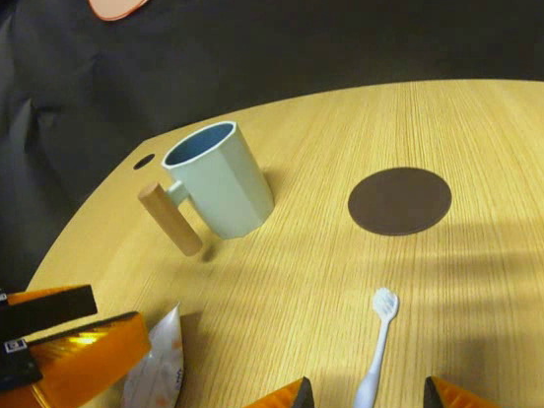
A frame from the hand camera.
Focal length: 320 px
Find the depth of the spot at pixel <201, 338>. Roughly is fine. Answer in a sentence.
Answer: The estimated depth of the spot at pixel <201, 338> from the camera is 0.22 meters.
Find the depth of the spot at pixel <142, 302>. Roughly is fine. Answer in a sentence.
Answer: The estimated depth of the spot at pixel <142, 302> from the camera is 0.28 meters.
Find the depth of the spot at pixel <315, 294>. Roughly is fine. Answer in a sentence.
Answer: The estimated depth of the spot at pixel <315, 294> from the camera is 0.21 meters.
Find the depth of the spot at pixel <492, 391>. Roughly is fine. Answer in a sentence.
Answer: The estimated depth of the spot at pixel <492, 391> from the camera is 0.11 meters.
Find the depth of the spot at pixel <489, 185>. Roughly is fine. Answer in a sentence.
Answer: The estimated depth of the spot at pixel <489, 185> from the camera is 0.22 meters.
Find the depth of the spot at pixel <453, 79>. Roughly is fine. Answer in a sentence.
Answer: The estimated depth of the spot at pixel <453, 79> from the camera is 0.41 meters.
